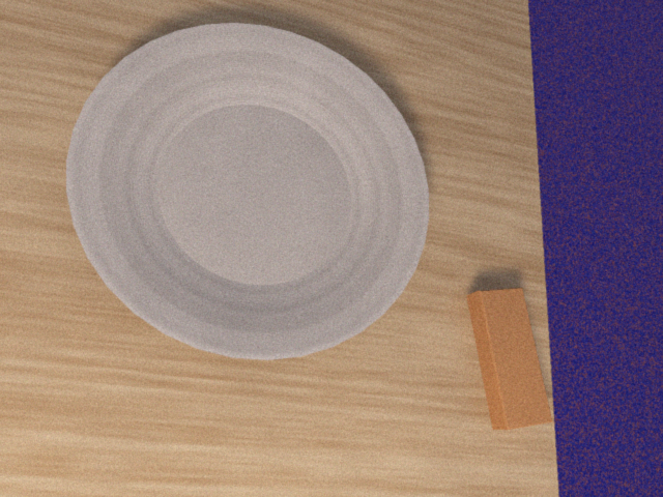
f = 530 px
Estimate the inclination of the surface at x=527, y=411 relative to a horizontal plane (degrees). 0°
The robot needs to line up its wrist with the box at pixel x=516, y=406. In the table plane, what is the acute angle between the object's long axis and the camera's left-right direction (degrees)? 82°
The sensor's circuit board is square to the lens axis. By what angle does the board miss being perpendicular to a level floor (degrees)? 66°
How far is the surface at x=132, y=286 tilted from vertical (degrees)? 60°
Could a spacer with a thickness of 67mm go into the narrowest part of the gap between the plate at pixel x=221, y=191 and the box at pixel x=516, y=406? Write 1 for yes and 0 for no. 0
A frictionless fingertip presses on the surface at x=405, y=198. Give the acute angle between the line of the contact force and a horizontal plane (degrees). 60°
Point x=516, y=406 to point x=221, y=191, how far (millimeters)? 213mm
